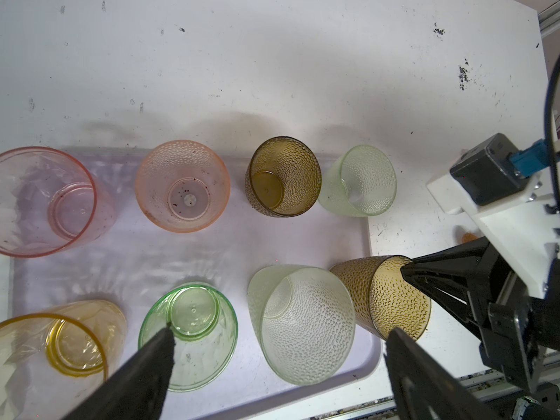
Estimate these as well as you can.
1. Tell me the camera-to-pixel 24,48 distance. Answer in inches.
Approximately 9.3 inches.
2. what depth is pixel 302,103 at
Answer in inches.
Approximately 13.1 inches.
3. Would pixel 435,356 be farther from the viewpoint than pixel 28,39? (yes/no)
Yes.
